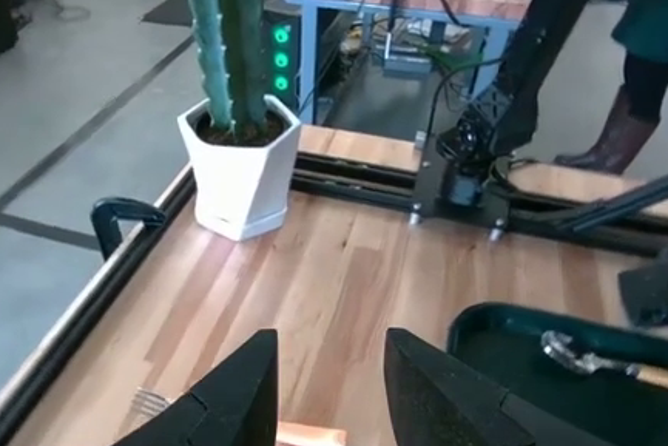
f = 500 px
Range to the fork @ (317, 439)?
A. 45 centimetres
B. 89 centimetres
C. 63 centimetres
A.
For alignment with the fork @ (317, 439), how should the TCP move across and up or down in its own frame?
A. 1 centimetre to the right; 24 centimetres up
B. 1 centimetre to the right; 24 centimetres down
B.
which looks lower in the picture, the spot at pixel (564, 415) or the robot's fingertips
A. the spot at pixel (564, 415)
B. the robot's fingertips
A.
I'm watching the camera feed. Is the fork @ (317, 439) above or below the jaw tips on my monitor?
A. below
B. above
A.
